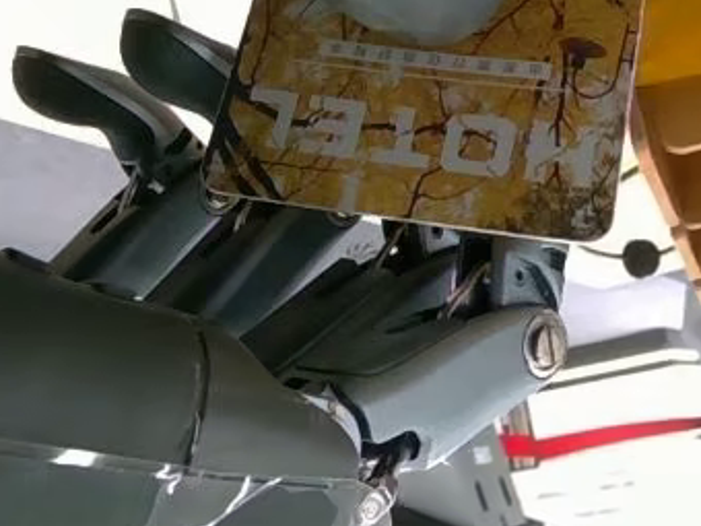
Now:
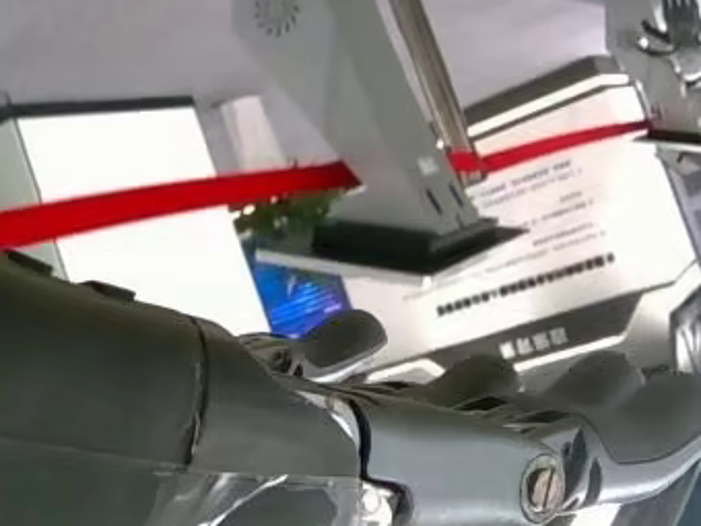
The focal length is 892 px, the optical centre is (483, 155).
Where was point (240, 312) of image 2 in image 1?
out of view
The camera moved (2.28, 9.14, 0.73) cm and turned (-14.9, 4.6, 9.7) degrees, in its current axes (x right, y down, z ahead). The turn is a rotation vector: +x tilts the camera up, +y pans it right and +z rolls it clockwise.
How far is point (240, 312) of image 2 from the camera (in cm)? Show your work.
Same point in image 1: out of view, so can't triangulate
Estimated depth: about 383.8 cm
